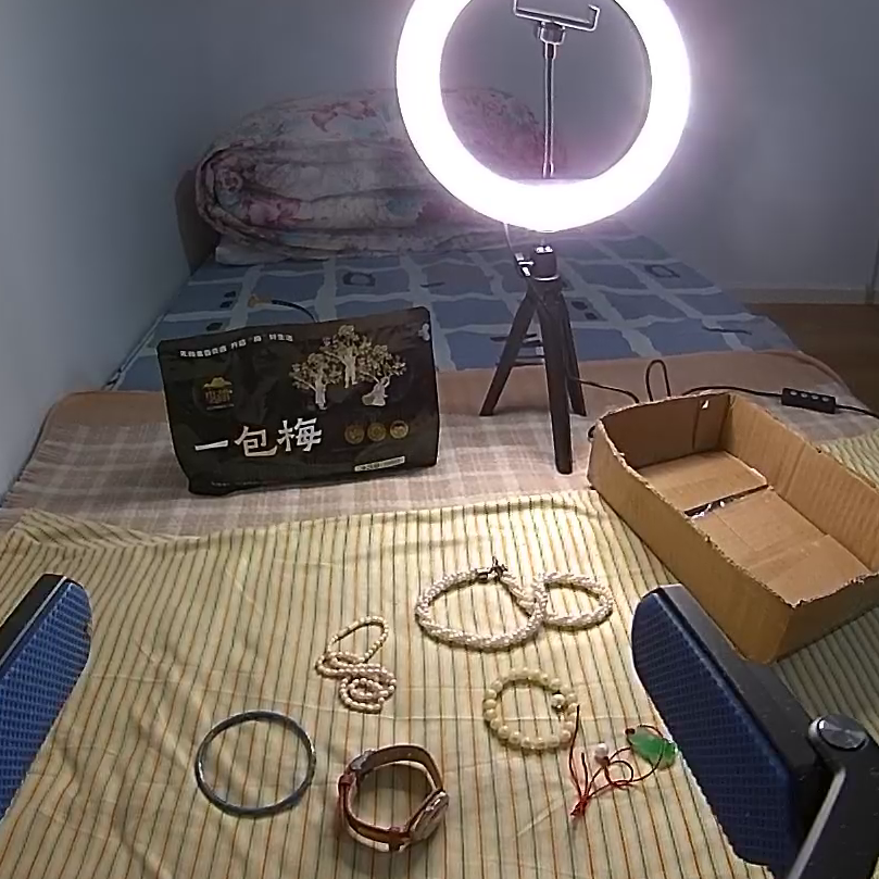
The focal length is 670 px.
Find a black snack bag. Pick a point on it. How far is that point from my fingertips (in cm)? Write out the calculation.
Where the fingertips would meet: pixel (352, 572), depth: about 13.1 cm
Black snack bag: pixel (276, 404), depth: about 57.8 cm
Forward = object depth - fingertip depth = 57.8 - 13.1 = 44.7 cm
Right of the fingertips: about -6.7 cm
Down from the fingertips: about -2.8 cm
Straight-line distance = sqrt(forward^2 + right^2 + down^2) = sqrt(44.7^2 + (-6.7)^2 + (-2.8)^2) = 45.3 cm
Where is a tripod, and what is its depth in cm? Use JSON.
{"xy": [542, 277], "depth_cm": 58.5}
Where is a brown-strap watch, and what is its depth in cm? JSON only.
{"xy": [385, 836], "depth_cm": 28.7}
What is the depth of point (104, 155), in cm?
90.3
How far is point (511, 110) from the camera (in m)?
1.25
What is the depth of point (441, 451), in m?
0.64
